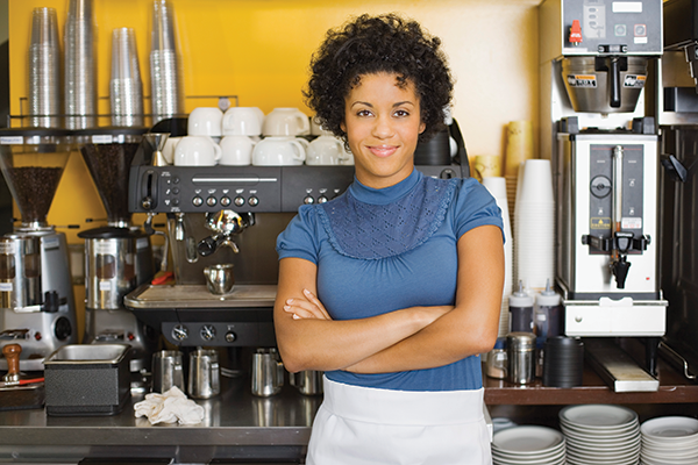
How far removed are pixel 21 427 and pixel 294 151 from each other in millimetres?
1145

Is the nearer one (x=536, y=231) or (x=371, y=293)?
(x=371, y=293)

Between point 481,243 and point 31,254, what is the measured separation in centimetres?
164

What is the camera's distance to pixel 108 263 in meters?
2.27

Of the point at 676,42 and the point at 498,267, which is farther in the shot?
the point at 676,42

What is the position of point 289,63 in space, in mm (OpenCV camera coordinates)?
(-247, -698, 2729)

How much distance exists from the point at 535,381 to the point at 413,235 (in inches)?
39.3

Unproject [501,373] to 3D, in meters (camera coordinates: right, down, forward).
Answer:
(0.50, 0.47, 2.18)

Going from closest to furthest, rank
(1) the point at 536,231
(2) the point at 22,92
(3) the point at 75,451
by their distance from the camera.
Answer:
(3) the point at 75,451 → (1) the point at 536,231 → (2) the point at 22,92

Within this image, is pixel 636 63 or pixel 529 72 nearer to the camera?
pixel 636 63

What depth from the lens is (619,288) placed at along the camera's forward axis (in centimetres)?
214

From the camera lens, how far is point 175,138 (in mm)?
2229

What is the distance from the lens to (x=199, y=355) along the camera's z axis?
2.09 m

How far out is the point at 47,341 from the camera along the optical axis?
7.69 feet

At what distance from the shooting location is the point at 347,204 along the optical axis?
61.4 inches

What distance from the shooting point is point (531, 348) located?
214 cm

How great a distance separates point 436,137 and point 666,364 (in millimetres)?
1166

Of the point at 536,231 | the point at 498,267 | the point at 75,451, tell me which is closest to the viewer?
the point at 498,267

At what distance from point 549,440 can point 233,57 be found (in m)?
1.91

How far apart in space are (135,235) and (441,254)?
1.34 meters

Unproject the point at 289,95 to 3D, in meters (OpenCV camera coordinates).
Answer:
(-0.25, -0.57, 2.74)

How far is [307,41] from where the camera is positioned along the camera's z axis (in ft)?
8.91

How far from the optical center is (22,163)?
7.87 ft
